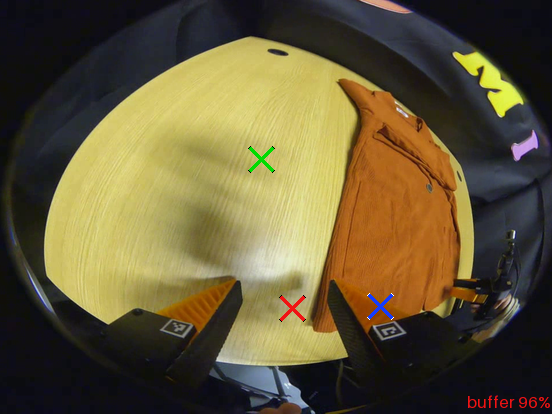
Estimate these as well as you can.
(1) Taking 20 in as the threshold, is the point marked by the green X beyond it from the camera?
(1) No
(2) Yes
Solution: 1
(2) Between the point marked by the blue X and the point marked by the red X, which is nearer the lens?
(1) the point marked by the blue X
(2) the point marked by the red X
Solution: 1
